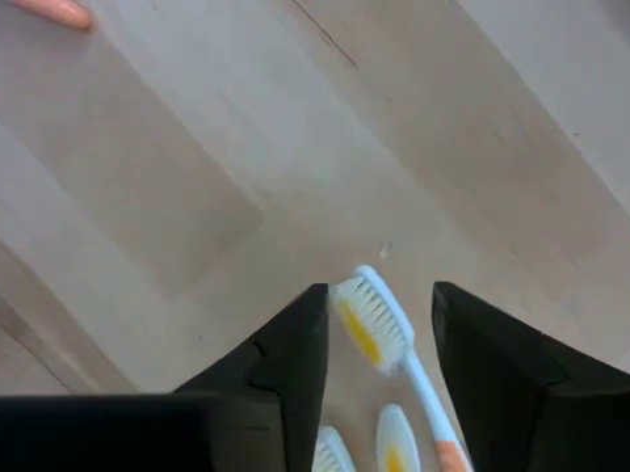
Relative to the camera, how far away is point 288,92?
0.138 meters

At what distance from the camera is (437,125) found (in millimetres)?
135

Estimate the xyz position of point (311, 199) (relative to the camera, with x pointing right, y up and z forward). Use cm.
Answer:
(-0.1, 1.2, 14.3)

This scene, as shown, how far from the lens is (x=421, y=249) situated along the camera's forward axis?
0.141 meters

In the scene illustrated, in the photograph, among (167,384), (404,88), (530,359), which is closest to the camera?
(530,359)

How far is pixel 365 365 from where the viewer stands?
149 millimetres

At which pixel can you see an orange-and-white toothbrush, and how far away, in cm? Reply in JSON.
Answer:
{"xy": [382, 344], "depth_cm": 13.5}

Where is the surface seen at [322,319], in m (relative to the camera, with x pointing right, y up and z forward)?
(0.002, -0.017, 0.090)

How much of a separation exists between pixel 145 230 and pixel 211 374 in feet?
0.321

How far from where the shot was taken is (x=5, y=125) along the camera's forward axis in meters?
0.148

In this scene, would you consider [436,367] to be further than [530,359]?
Yes

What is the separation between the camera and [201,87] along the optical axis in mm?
141

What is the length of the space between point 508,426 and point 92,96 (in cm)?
15.0

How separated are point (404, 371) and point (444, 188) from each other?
0.064 metres

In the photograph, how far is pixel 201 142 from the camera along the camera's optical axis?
0.143 meters

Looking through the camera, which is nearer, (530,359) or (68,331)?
(530,359)

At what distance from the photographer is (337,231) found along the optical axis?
0.143 metres

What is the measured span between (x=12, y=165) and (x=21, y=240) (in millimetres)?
25
